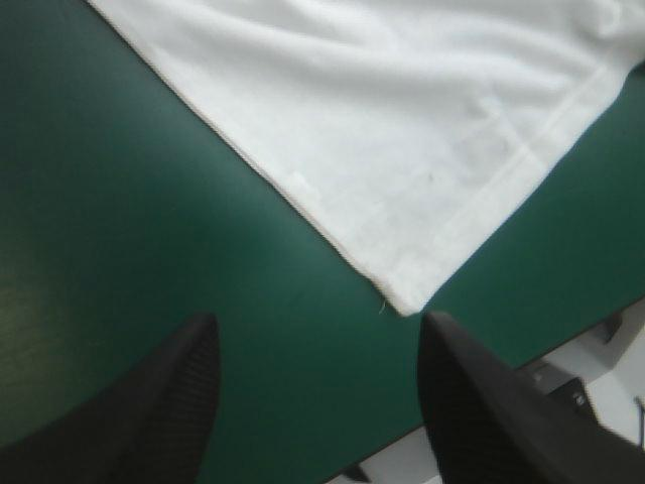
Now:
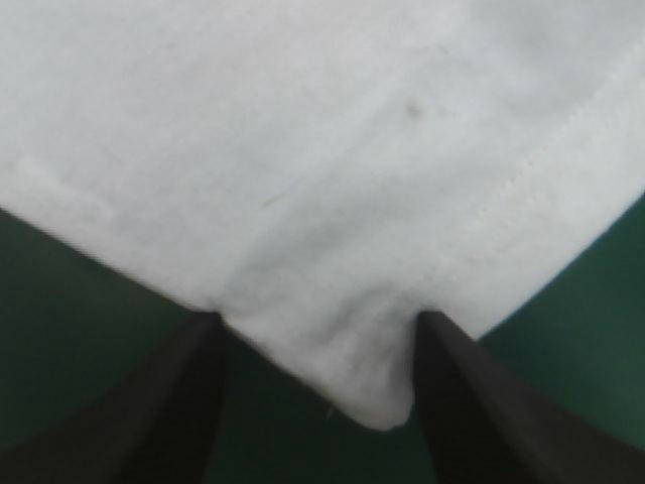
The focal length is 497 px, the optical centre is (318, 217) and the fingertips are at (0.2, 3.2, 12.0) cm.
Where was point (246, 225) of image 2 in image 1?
[366, 210]
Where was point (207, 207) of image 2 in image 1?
[353, 200]
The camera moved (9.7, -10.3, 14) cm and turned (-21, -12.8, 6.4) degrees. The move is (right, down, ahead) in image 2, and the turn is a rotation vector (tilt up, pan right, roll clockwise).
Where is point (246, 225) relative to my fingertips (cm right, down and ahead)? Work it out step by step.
Match in image 1: (366, 210)
Lens distortion: small
Without the rotation = (366, 210) rotated by (21, 12.8, -6.4) degrees = (480, -1)
Parallax in x = 480 - 246 = 234 px
Pixels from centre = 480 - 318 = 162 px
Depth = (focal length · move right - pixels from centre · move ahead) / parallax = (497 · 9.7 - 162 · 14) / 234 = (4820.9 - 2268) / 234 = 2552.9 / 234 = 10.9 cm
Right of the camera = (x - centre x) · depth / focal length = (246 - 318) · 10.9 / 497 = -1.6 cm
Down from the camera = (y - centre y) · depth / focal length = (225 - 217) · 10.9 / 497 = 0.2 cm
From the fingertips = (right, down, depth) - fingertips = (-1.6, 0.2, 10.9) - (0.2, 3.2, 12.0) = (-1.8, -3.0, -1.1) cm
Between the fingers? no
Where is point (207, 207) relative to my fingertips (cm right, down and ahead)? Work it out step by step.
Match in image 1: (353, 200)
Lens distortion: small
Without the rotation = (353, 200) rotated by (21, 12.8, -6.4) degrees = (464, -11)
Parallax in x = 464 - 207 = 257 px
Pixels from centre = 464 - 318 = 146 px
Depth = (focal length · move right - pixels from centre · move ahead) / parallax = (497 · 9.7 - 146 · 14) / 257 = (4820.9 - 2044) / 257 = 2776.9 / 257 = 10.8 cm
Right of the camera = (x - centre x) · depth / focal length = (207 - 318) · 10.8 / 497 = -2.4 cm
Down from the camera = (y - centre y) · depth / focal length = (207 - 217) · 10.8 / 497 = -0.2 cm
From the fingertips = (right, down, depth) - fingertips = (-2.4, -0.2, 10.8) - (0.2, 3.2, 12.0) = (-2.6, -3.4, -1.2) cm
Between the fingers? no
